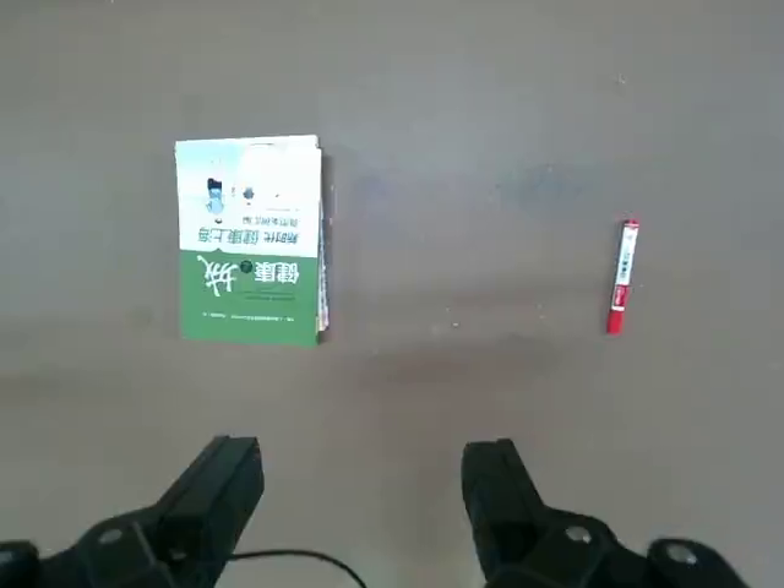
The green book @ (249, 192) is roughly 17.4 centimeters across.
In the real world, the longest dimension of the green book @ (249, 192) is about 24.7 centimeters.
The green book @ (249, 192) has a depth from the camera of 56.1 centimeters.
